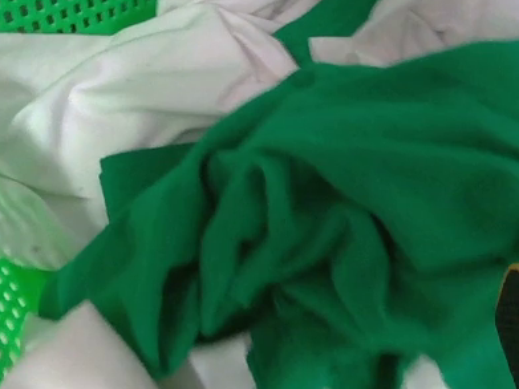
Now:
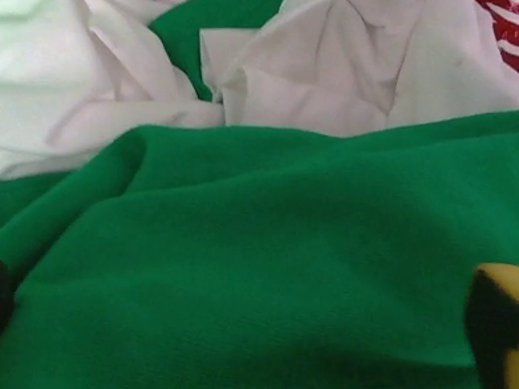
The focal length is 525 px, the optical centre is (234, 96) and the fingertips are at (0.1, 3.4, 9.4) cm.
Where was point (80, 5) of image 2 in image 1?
[223, 19]
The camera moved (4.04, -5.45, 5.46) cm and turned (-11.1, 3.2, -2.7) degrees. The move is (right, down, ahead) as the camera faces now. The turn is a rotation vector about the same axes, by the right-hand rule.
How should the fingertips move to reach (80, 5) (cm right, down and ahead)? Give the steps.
In image 1: (223, 19)
Lens distortion: small
Corrected for the turn = (223, 19) rotated by (11.1, -3.2, 2.7) degrees = (199, -91)
Disparity in x = 199 - 80 = 119 px
Pixels from centre = 199 - 234 = -35 px
Depth = (focal length * move right - pixels from centre * move ahead) / disparity = (525 * 4.04 - (-35) * 5.46) / 119 = (2121 - (-191.1)) / 119 = 2312.1 / 119 = 19.4 cm
Right of the camera = (x - centre x) * depth / focal length = (80 - 234) * 19.4 / 525 = -5.7 cm
Down from the camera = (y - centre y) * depth / focal length = (5 - 96) * 19.4 / 525 = -3.4 cm
Offset = (right, down, depth) - fingertips = (-5.7, -3.4, 19.4) - (0.1, 3.4, 9.4) = (-5.8, -6.8, 10.0) cm
Between the fingers? no
